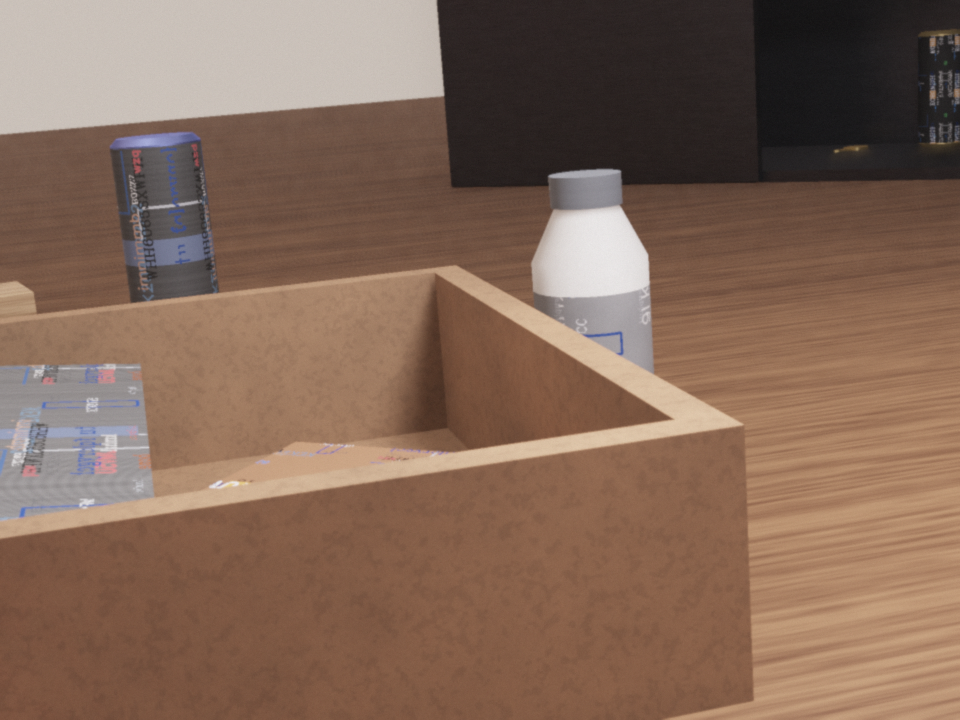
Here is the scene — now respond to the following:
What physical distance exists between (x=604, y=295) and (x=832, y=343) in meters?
0.24

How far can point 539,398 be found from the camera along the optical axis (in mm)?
471

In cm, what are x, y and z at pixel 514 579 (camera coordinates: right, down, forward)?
(0.8, 5.3, 33.3)

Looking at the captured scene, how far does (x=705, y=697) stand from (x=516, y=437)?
0.17 metres

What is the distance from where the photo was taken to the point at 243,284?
1097 mm

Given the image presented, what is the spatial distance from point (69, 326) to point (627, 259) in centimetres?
23.4

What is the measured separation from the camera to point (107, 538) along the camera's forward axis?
30.5cm

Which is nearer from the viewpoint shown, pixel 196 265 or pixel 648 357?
pixel 648 357

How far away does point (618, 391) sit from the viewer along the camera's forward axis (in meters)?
0.39

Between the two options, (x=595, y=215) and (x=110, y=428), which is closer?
(x=110, y=428)

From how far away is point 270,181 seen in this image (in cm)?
201.8

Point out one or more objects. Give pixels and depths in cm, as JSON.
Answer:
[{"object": "can", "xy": [164, 216], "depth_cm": 79.8}]

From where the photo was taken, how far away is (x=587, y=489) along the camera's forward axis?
13.12 inches

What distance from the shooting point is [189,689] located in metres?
0.32

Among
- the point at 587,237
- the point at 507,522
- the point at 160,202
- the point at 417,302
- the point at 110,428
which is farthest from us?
the point at 160,202

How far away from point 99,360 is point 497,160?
3.701 feet

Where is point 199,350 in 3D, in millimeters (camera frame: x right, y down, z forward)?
(-121, -4, 589)

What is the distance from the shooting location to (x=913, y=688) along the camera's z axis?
0.36m
